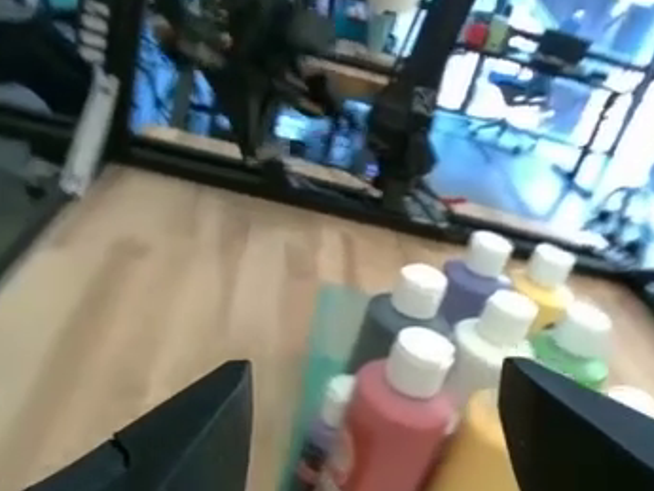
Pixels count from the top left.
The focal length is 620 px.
> how far the red bottle at <383, 452> from gripper fingers
Give it in centimetres.
approx. 18.9 centimeters
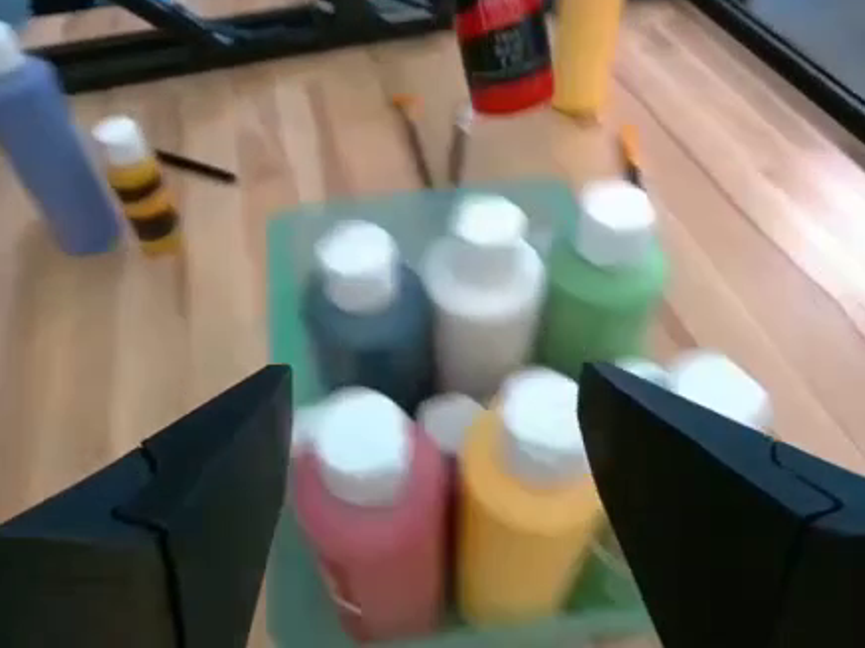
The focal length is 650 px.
> how far the red bottle at <368, 476> from gripper fingers
Give it in centimetres.
approx. 7.8 centimeters
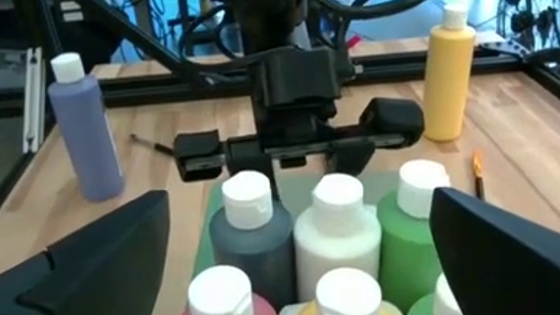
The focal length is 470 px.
> how far the lavender-blue bottle at <74, 93> from gripper fingers
Give it in centimetres.
approx. 41.0 centimeters
